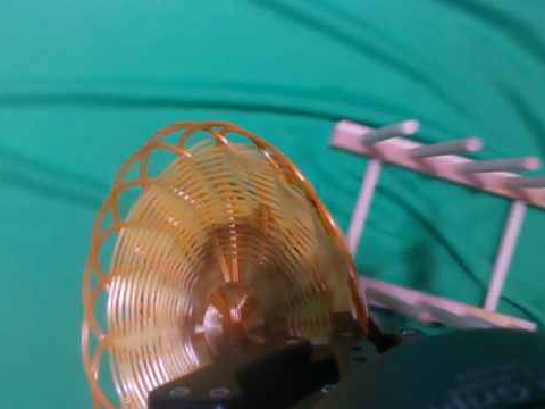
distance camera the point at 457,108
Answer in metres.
Approximately 0.433 m.
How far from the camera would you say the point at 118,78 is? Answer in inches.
Roughly 15.4 in.
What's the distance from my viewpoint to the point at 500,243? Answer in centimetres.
44.4 cm, roughly.
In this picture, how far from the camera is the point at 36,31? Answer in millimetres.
Close to 382 mm.
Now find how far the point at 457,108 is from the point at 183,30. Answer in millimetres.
~233 mm
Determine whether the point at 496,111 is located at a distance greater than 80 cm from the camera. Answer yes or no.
No
